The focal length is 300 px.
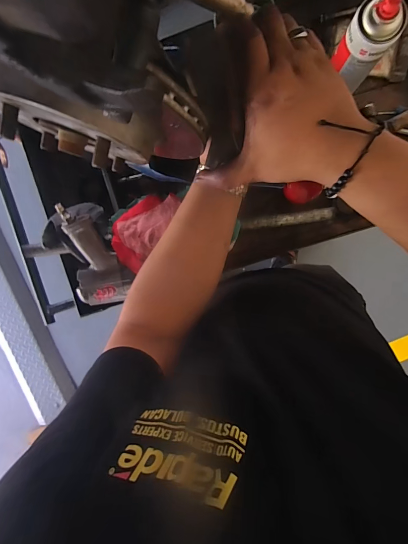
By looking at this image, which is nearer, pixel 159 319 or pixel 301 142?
pixel 301 142

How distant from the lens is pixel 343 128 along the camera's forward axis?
0.23m

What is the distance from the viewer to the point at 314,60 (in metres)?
0.24

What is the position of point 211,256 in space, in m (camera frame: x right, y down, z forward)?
(0.009, -0.020, 0.384)

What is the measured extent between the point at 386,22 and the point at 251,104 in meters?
0.30

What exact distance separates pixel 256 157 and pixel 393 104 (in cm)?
49.4

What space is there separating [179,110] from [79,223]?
385mm

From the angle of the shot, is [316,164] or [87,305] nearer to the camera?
[316,164]

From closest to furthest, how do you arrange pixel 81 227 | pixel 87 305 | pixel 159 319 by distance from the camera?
pixel 159 319 < pixel 81 227 < pixel 87 305

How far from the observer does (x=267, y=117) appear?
0.24 meters

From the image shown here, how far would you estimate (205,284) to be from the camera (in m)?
0.39

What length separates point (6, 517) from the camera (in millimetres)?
242

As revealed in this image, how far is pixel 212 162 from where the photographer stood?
0.28 m

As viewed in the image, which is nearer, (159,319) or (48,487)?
(48,487)

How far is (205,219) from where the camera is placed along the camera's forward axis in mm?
373

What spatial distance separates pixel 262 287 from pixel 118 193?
370mm

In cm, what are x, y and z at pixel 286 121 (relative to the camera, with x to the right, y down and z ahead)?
(6.5, -11.9, 23.8)

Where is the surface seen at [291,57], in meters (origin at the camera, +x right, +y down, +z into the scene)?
(0.067, -0.165, 0.232)

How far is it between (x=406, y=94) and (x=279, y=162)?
0.51m

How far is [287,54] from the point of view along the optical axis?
23.1 centimetres

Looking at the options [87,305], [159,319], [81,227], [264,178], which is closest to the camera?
[264,178]

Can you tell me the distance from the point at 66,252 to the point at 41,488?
41.7cm

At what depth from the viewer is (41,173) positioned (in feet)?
1.96
